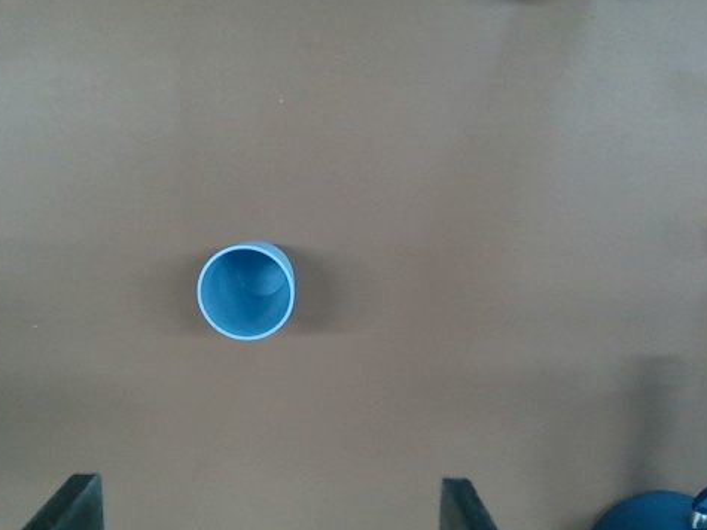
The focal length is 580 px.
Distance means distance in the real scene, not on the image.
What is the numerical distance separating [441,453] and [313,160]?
1.076ft

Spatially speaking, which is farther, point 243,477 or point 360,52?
point 243,477

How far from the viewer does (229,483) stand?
0.601 m

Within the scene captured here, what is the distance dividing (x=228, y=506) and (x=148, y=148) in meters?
0.384

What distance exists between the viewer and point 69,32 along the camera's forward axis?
0.523 m

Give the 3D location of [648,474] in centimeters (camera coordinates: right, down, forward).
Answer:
(30.7, 21.9, 61.3)

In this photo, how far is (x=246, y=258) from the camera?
0.557m

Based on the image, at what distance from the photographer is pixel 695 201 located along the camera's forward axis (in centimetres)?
56.7

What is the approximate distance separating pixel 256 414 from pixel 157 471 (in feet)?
0.419

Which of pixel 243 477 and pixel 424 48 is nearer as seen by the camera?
pixel 424 48

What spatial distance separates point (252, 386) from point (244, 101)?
0.281m

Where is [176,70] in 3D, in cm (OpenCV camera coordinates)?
(-16.6, -18.1, 53.2)

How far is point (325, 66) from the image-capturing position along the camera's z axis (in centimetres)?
53.6

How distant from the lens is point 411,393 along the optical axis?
59.1cm

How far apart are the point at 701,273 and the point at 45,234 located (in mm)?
645

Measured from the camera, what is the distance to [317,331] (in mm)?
577

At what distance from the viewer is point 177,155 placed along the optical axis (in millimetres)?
544

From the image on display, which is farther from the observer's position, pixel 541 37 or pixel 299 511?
pixel 299 511

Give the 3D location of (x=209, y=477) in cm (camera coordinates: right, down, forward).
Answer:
(-15.4, 22.7, 59.9)

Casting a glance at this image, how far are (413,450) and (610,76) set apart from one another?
409 millimetres

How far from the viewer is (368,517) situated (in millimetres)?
612
